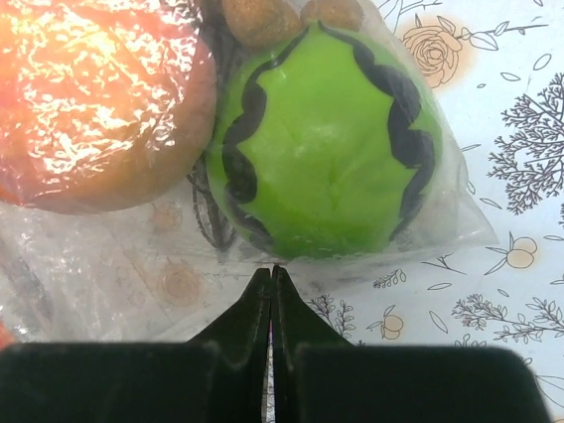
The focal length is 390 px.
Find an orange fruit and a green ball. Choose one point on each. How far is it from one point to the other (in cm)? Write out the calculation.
Orange fruit: at (86, 82), depth ≈ 10.7 cm
Green ball: at (325, 150), depth ≈ 11.2 cm
Difference across the image ≈ 6.9 cm
Depth difference = 11.2 - 10.7 = 0.5 cm
Distance = √(difference across the image² + depth difference²) = √(6.9² + 0.5²) = 6.9 cm
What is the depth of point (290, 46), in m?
0.115
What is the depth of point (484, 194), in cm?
17.3
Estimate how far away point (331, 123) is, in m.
0.111
